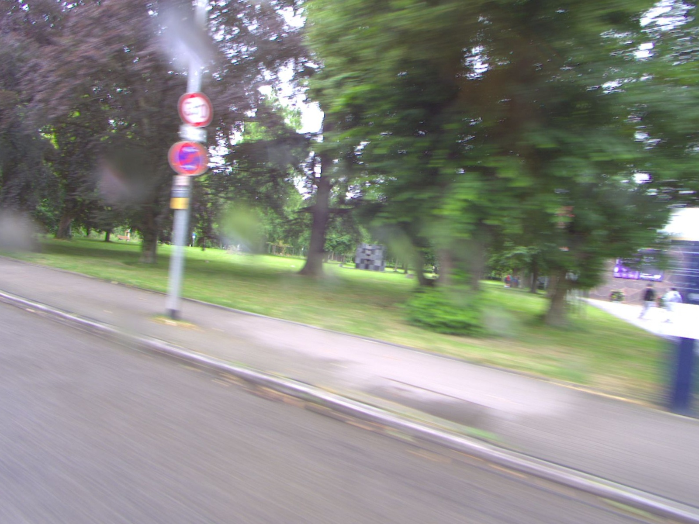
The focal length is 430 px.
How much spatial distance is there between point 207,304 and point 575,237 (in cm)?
1002

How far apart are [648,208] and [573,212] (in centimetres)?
310

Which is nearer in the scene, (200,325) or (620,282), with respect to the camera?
(200,325)

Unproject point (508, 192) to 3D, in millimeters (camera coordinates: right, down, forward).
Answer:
(3292, -1384, 8991)

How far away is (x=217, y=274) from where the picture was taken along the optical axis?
19.0 metres

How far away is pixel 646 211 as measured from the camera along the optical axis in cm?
1089

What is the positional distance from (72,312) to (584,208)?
1146 centimetres

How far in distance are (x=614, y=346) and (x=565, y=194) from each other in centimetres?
356

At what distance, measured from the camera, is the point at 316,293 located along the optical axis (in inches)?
595

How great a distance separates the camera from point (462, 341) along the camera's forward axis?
8.52 metres

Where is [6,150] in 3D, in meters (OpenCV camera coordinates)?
(-16.29, -5.07, 20.48)

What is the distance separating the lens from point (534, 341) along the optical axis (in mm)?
9176

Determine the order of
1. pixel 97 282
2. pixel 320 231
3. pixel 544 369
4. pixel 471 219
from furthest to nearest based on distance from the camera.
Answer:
pixel 320 231 → pixel 97 282 → pixel 471 219 → pixel 544 369

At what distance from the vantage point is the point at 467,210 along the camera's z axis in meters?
8.87

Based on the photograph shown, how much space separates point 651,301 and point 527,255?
856 centimetres

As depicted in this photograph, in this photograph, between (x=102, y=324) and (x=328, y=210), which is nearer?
(x=102, y=324)

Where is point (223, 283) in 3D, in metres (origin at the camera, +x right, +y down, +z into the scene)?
(-4.34, 0.72, 14.86)

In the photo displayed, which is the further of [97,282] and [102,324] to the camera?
[97,282]

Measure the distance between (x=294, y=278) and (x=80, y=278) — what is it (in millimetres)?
9700

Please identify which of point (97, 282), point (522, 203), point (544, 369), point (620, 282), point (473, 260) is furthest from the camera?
point (620, 282)

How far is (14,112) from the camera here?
18025 mm

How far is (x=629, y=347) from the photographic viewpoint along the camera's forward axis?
393 inches

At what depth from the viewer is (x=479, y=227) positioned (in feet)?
29.8
